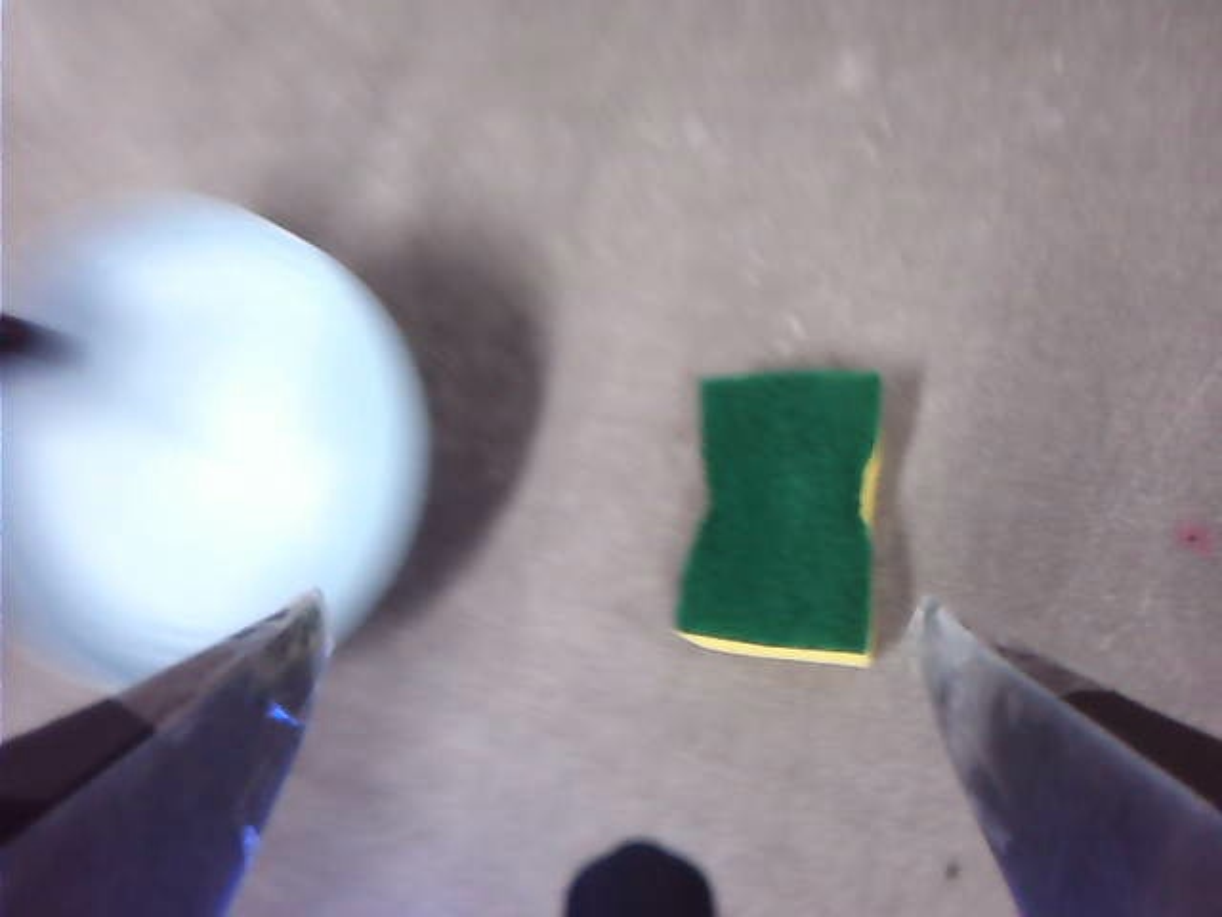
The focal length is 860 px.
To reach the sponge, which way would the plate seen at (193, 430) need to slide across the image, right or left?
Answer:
right
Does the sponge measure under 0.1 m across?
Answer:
Yep
